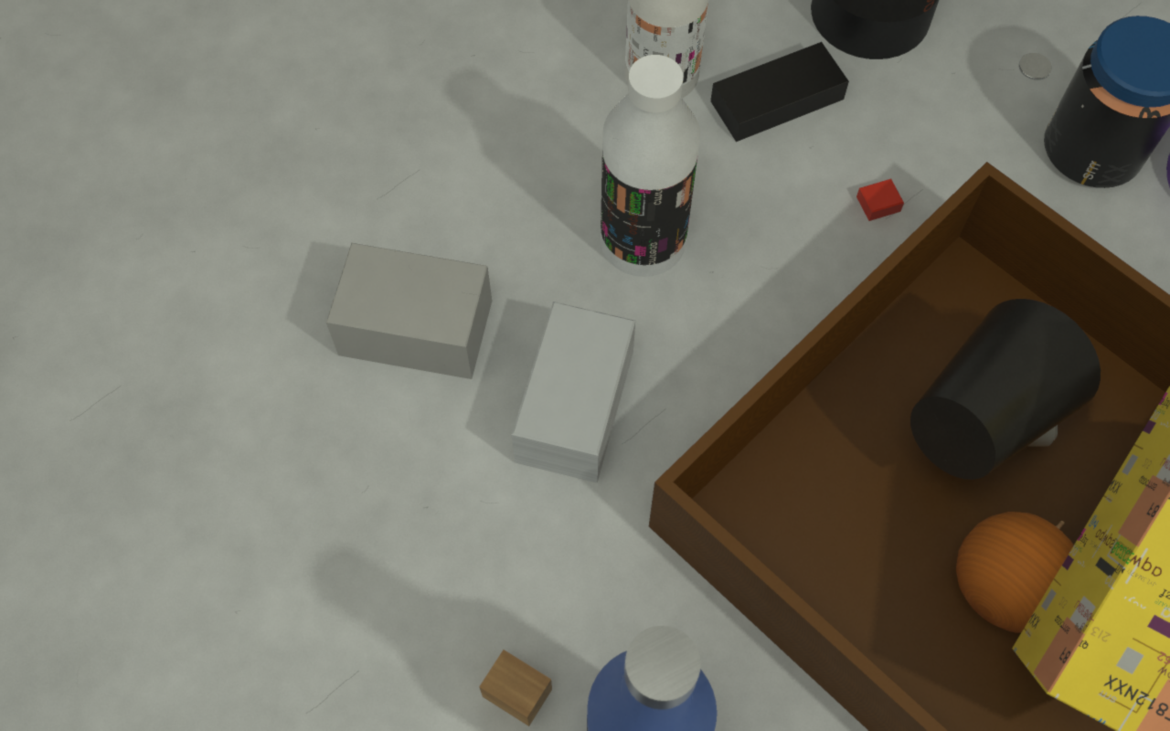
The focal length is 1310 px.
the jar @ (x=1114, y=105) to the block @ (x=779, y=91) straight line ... 21.6 centimeters
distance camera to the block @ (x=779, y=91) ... 90.6 centimeters
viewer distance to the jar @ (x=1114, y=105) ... 82.2 centimeters
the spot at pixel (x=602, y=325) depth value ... 79.7 centimeters
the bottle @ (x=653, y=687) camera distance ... 51.8 centimeters
